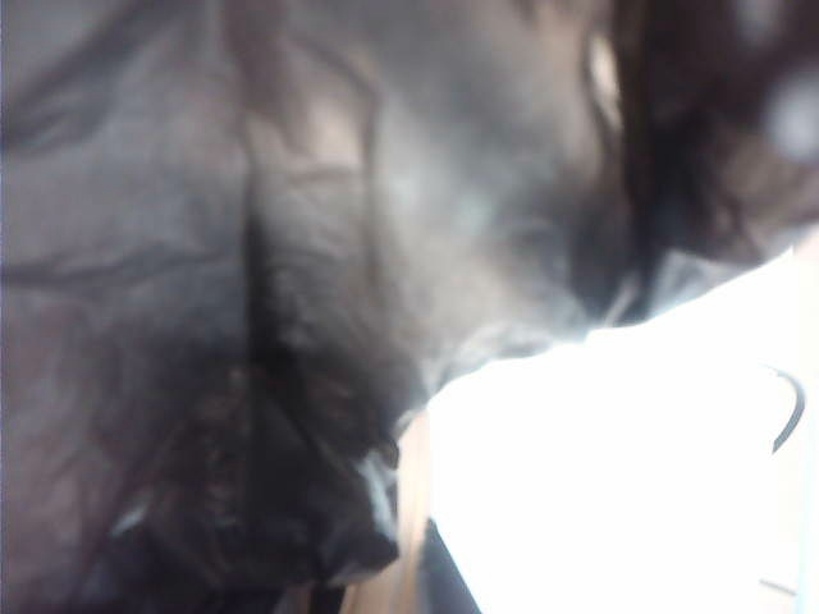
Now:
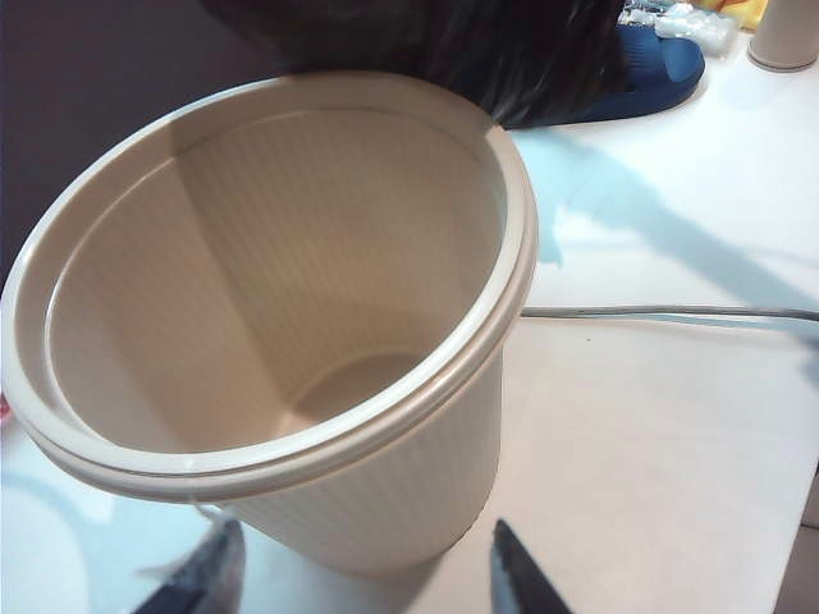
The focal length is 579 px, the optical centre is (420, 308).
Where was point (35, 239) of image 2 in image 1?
out of view
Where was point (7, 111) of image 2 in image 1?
out of view
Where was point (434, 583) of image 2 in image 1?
out of view
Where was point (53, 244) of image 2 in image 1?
out of view
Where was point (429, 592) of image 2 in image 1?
out of view
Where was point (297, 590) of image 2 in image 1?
out of view
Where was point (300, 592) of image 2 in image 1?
out of view
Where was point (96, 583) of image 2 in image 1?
out of view
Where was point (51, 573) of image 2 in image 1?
out of view
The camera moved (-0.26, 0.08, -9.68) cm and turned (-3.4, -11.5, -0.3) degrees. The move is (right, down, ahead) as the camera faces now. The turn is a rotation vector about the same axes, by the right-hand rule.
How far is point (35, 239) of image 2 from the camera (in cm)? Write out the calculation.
Match in image 1: out of view, so can't triangulate
Depth ~ 29.0 cm
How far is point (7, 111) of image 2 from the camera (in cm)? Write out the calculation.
Match in image 1: out of view, so can't triangulate
Depth ~ 52.4 cm
